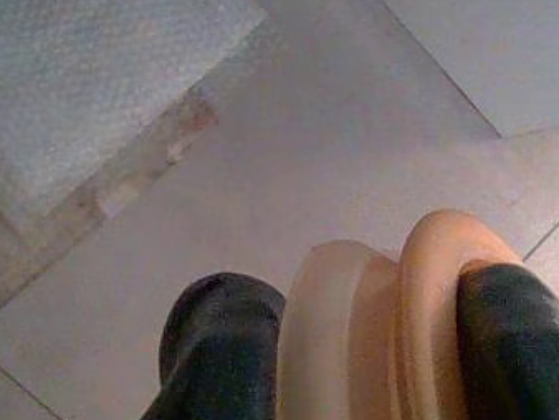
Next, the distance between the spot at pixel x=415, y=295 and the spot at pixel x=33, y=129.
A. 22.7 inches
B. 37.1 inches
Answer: A
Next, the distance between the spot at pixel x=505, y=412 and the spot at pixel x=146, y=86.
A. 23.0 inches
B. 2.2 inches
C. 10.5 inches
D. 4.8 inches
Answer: A
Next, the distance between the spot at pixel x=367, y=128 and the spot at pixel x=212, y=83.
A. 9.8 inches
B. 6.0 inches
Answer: B
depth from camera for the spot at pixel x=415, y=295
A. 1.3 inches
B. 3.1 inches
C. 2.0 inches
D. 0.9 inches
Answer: B
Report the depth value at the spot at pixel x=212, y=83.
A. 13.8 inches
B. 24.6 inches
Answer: B
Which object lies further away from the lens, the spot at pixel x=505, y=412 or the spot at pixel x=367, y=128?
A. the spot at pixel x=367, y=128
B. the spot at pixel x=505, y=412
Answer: A
